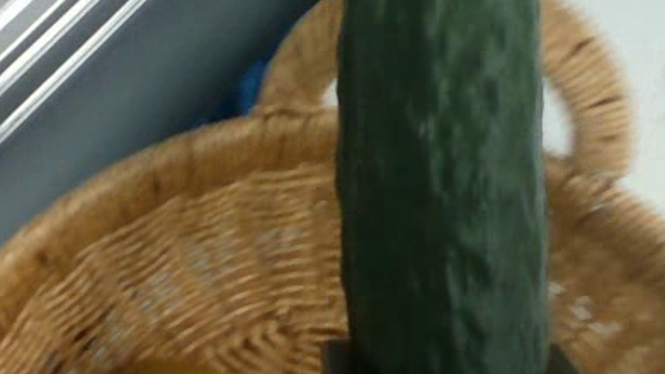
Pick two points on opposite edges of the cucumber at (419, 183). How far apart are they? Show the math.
Actual size ≈ 3.0 cm
Opposite edges: (337, 187), (541, 179)
Size in the image = sqrt((541 - 337)^2 + (187 - 179)^2) = 204 px
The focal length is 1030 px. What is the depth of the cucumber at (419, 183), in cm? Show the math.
Depth = focal length * actual size / size in the image = 1030 * 3.0 / 204 = 15.1 cm
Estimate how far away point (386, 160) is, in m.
0.15
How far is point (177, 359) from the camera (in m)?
0.36
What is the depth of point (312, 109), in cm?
31.7
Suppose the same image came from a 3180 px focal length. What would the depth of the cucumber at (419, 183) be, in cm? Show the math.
Depth = focal length * actual size / size in the image = 3180 * 3.0 / 204 = 46.8 cm
